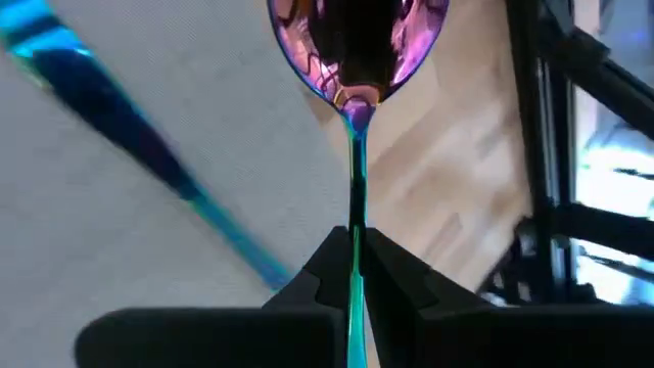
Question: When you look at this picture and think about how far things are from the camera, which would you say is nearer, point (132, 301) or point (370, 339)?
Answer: Point (132, 301).

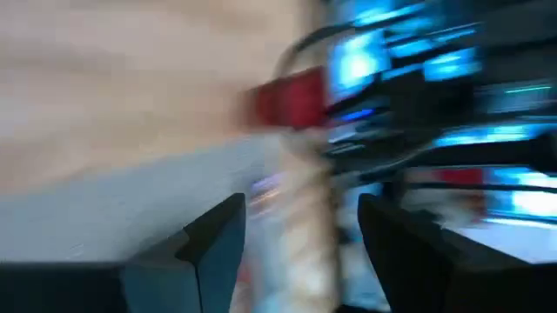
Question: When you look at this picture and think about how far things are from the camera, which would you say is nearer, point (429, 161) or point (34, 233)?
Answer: Point (34, 233).

